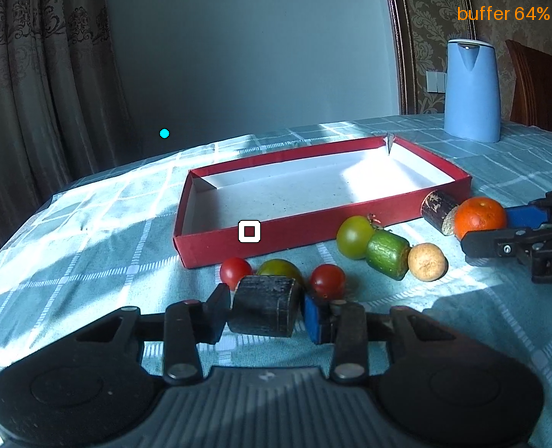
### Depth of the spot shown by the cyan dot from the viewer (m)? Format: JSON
{"value_m": 1.211}

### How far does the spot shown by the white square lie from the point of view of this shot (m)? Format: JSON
{"value_m": 0.229}

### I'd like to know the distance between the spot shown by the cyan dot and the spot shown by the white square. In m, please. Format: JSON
{"value_m": 1.179}

